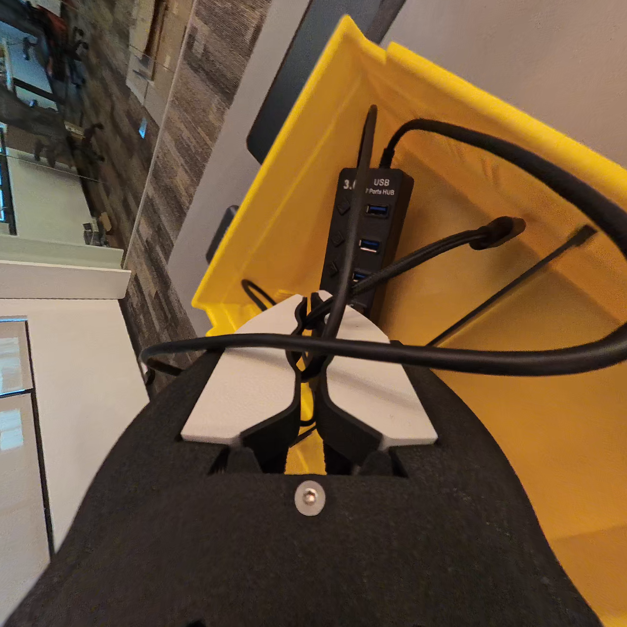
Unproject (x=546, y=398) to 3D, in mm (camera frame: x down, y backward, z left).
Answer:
(52, -163, -144)

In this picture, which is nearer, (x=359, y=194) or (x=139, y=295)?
(x=359, y=194)

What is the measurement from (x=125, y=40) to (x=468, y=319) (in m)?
4.16

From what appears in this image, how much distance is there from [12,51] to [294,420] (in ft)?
20.52

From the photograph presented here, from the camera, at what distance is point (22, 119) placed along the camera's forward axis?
2753 mm

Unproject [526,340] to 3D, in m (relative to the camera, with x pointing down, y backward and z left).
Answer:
(0.017, -0.168, -0.136)

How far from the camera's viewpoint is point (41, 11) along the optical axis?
339.7 centimetres

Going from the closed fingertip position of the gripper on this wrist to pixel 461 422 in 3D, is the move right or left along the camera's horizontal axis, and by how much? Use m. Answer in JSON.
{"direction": "right", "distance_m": 0.039}

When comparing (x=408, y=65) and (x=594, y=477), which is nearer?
(x=408, y=65)

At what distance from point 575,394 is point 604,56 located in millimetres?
188

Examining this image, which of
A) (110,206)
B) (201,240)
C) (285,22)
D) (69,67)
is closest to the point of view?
(285,22)

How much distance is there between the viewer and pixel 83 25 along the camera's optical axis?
360.0 centimetres

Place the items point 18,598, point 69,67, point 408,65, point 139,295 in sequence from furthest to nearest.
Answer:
1. point 69,67
2. point 139,295
3. point 18,598
4. point 408,65

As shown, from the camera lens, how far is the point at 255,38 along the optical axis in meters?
1.39

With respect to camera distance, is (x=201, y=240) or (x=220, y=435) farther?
(x=201, y=240)

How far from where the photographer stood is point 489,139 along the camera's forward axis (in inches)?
3.77

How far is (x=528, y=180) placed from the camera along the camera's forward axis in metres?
0.10

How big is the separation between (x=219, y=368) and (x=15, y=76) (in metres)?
6.00

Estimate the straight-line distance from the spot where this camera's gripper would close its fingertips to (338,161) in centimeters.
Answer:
10.9

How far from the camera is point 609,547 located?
140mm

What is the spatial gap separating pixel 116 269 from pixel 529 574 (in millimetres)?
3652

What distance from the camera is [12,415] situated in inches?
73.87

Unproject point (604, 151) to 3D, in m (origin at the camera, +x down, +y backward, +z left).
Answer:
(-0.089, -0.145, -0.161)

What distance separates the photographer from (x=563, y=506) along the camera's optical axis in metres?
0.16

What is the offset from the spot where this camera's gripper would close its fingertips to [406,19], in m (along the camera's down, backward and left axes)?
(-0.224, -0.064, -0.074)

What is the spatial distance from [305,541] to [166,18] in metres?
3.23

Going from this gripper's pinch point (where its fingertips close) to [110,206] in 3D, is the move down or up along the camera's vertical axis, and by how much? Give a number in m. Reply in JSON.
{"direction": "up", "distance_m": 1.282}
